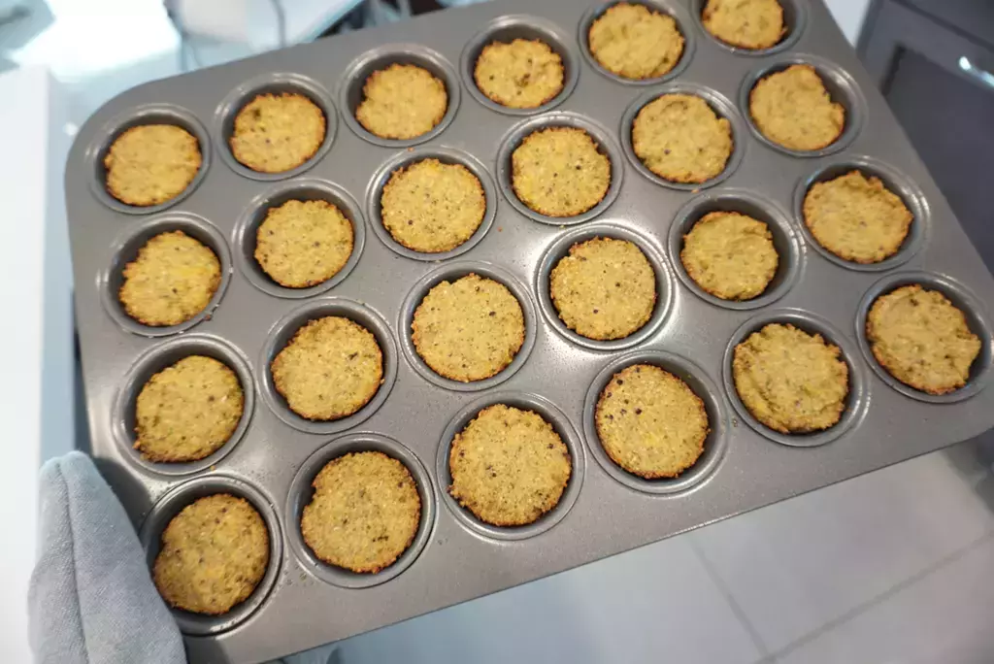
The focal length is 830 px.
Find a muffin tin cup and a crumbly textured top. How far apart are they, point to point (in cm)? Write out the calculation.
Muffin tin cup: pixel (176, 507), depth ≈ 27.6 cm
Crumbly textured top: pixel (508, 466), depth ≈ 28.5 cm
Offset in the image plane ≈ 11.1 cm
Depth offset = 28.5 − 27.6 = 0.9 cm
Distance = √(offset in the image plane² + depth offset²) = √(11.1² + 0.9²) = 11.1 cm
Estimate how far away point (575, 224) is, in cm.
31.1
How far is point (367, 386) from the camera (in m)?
0.295
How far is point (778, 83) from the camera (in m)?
0.336
